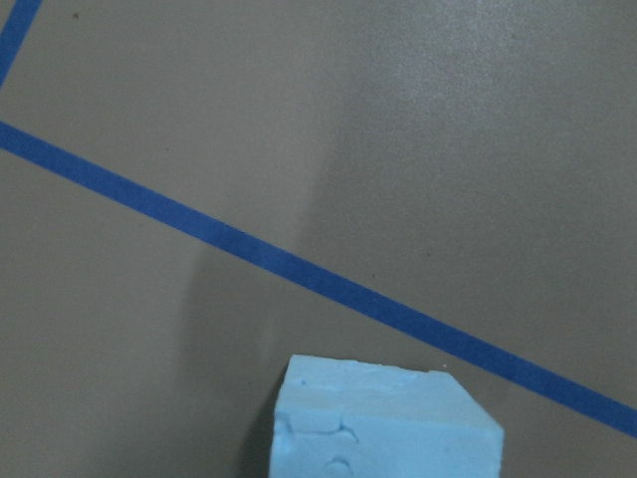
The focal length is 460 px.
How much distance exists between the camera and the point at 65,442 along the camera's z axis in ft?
0.557

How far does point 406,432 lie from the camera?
10.9 centimetres

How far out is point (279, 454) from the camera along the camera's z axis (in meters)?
0.108

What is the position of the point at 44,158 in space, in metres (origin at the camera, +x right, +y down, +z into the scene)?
(-0.104, -0.030, 0.173)

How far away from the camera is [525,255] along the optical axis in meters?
0.171

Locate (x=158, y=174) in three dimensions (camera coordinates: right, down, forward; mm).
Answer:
(-60, -23, 172)

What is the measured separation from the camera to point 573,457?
0.169 metres

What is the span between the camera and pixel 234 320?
0.169 meters

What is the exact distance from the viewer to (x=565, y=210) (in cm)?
17.2

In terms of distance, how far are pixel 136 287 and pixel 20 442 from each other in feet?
0.239

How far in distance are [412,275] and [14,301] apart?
14.9 cm

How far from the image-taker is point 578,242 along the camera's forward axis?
17.2 centimetres

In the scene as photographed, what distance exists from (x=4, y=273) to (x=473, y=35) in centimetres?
19.7

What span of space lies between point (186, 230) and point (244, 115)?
0.048 meters

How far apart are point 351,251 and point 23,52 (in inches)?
5.77

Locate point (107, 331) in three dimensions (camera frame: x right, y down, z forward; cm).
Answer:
(-7.8, 3.5, 17.0)

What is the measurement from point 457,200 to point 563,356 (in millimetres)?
70

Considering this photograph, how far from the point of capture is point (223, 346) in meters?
0.168
